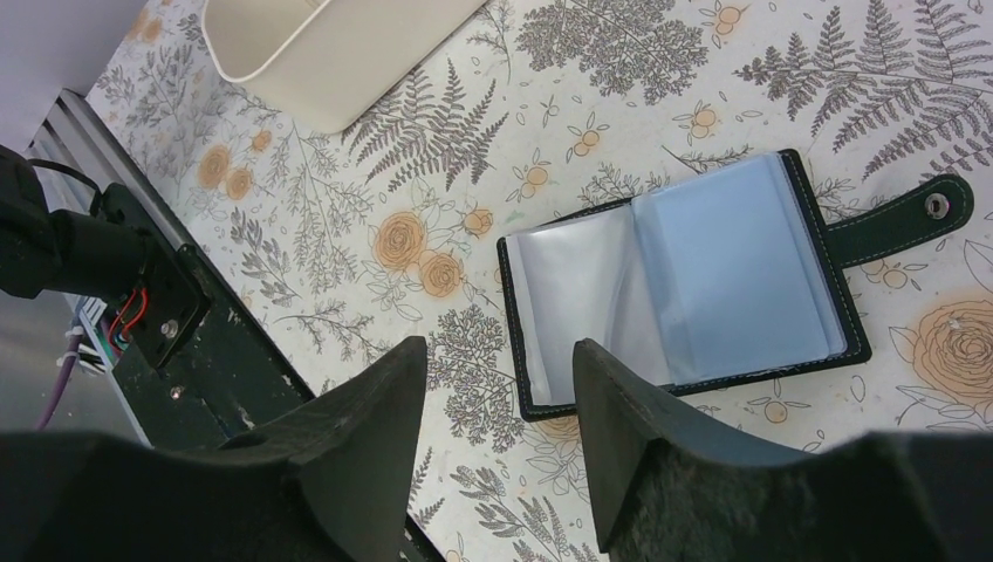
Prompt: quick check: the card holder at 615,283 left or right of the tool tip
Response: Right.

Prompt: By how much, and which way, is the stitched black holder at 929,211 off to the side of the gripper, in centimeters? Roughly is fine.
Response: Right 16cm.

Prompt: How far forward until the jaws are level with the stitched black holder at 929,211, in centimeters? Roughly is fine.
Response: About 6cm.

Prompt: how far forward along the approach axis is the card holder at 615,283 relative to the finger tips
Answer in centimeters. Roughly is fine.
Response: About 9cm.

